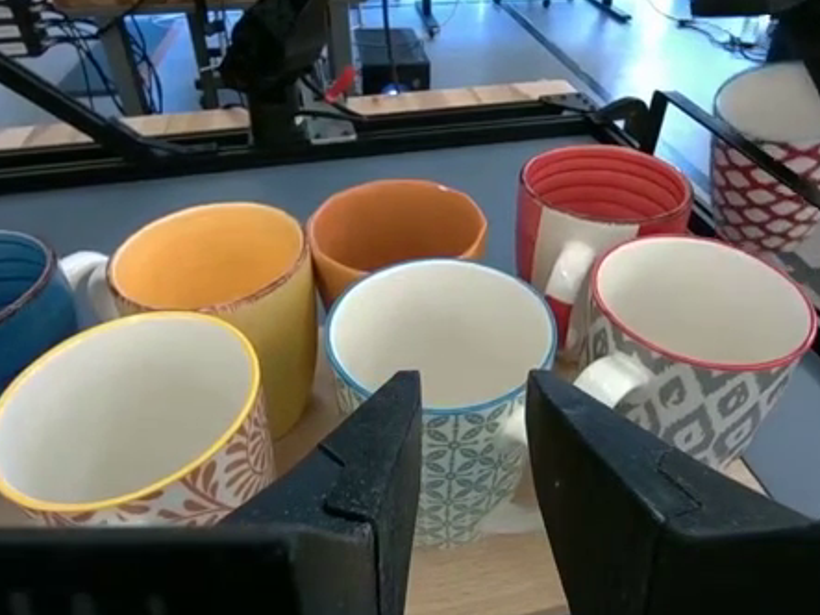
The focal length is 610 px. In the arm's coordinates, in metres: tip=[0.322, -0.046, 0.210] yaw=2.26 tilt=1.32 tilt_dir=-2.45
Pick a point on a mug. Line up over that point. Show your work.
Mug: pixel (804, 128)
Where the gripper would land: below the picture
Offset right in the picture ~ 0.220 m
Offset up in the picture ~ 0.286 m
Picture right, in the arm's axes = (cos(yaw), sin(yaw)) = (cos(2.26), sin(2.26)) = (-0.636, 0.772)
Picture up, in the arm's axes = (-sin(yaw), cos(yaw)) = (-0.772, -0.636)
Move = offset right * picture right + offset up * picture up = 0.220 * (-0.636, 0.772) + 0.286 * (-0.772, -0.636) = (-0.361, -0.012) m
Target = tip + move = (0.322, -0.046) + (-0.361, -0.012) = (-0.039, -0.058) m
Length of the move = sqrt((-0.361)**2 + (-0.012)**2) = 0.361 m
Lined up already (within 0.02 m)? 0.361 >= 0.02, so no
